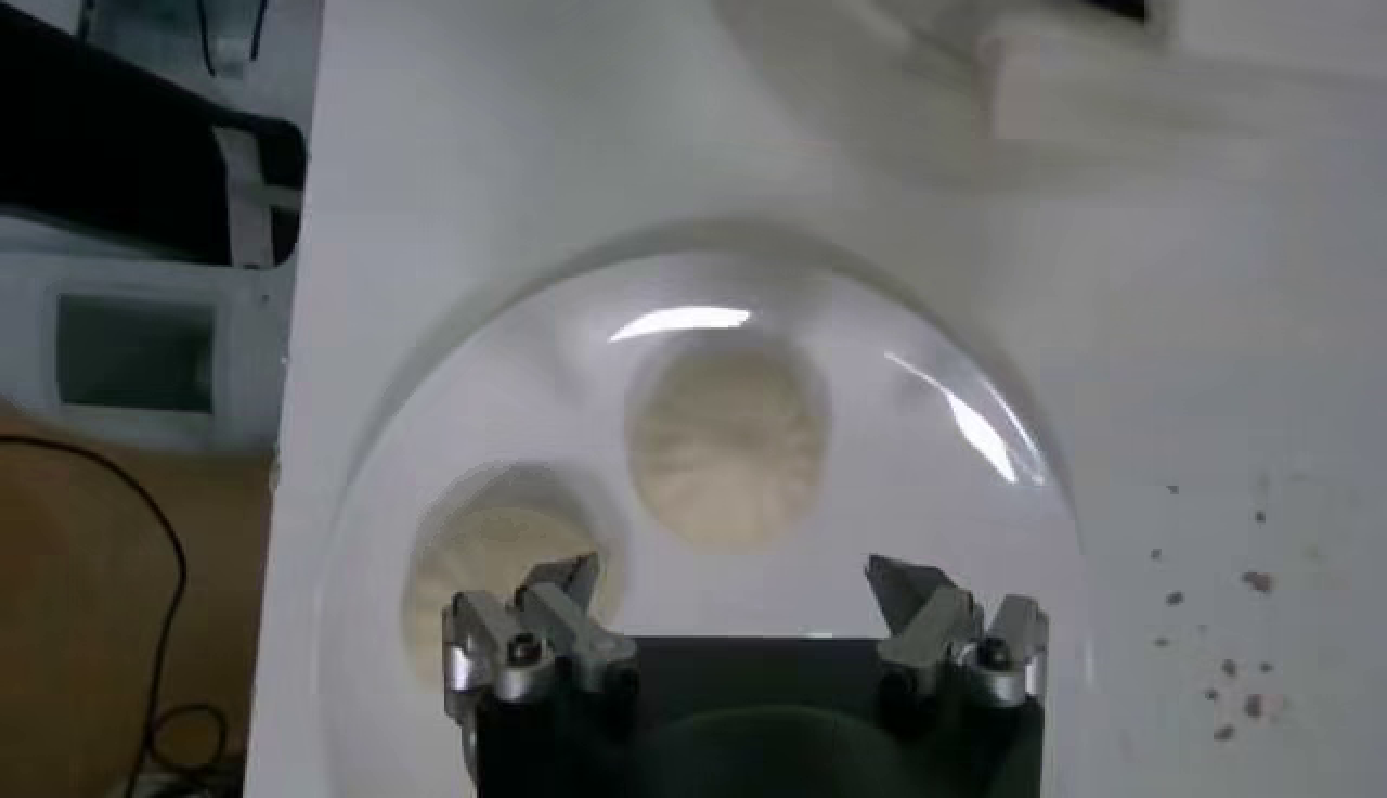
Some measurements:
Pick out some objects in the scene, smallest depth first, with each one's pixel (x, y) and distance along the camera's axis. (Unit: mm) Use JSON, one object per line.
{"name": "round beige bun", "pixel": [493, 551], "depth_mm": 266}
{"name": "round beige bun", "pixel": [727, 447], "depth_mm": 279}
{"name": "white plate", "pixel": [928, 462], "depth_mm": 312}

